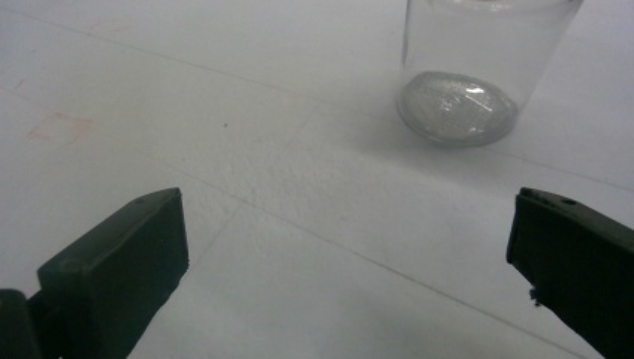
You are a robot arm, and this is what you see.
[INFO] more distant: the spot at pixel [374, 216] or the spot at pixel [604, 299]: the spot at pixel [374, 216]
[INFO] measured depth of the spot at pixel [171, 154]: 21.5 cm
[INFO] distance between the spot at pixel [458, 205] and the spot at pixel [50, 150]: 27.5 cm
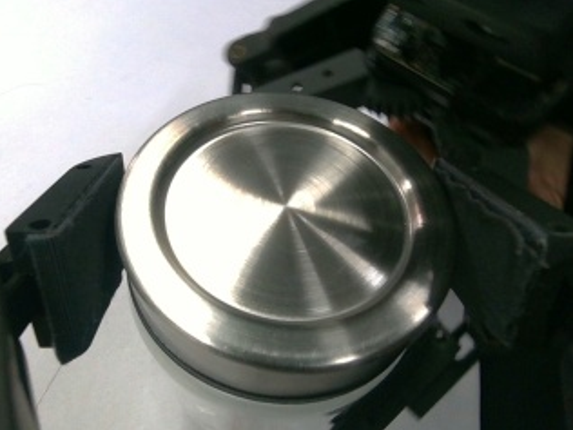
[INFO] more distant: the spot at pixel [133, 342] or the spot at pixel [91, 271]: the spot at pixel [133, 342]
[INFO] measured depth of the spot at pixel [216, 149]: 9.3 cm
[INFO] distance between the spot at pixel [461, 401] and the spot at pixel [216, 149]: 18.8 cm
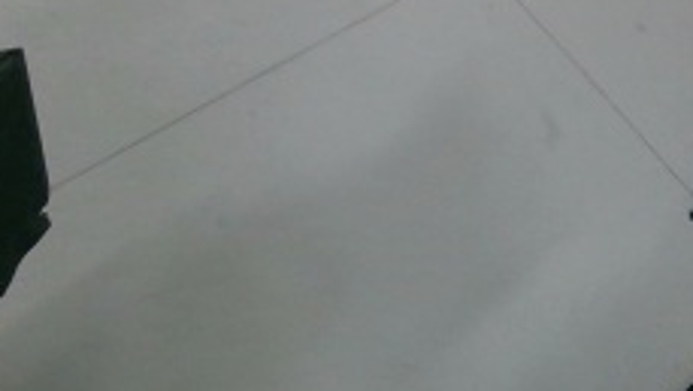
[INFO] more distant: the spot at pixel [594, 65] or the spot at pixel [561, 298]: the spot at pixel [594, 65]
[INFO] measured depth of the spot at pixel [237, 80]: 14.7 cm
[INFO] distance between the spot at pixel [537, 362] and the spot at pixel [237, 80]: 8.7 cm
